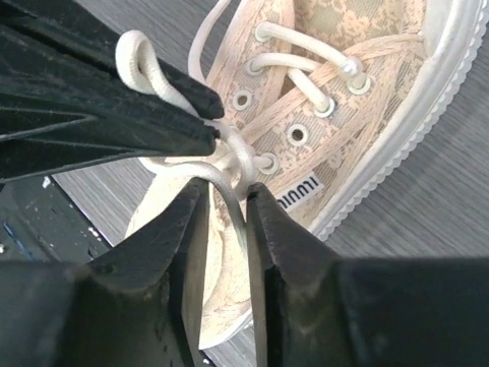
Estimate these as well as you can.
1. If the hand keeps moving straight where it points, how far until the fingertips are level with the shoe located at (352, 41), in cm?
6.8 cm
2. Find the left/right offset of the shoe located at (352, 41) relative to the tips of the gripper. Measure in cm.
right 5.3 cm
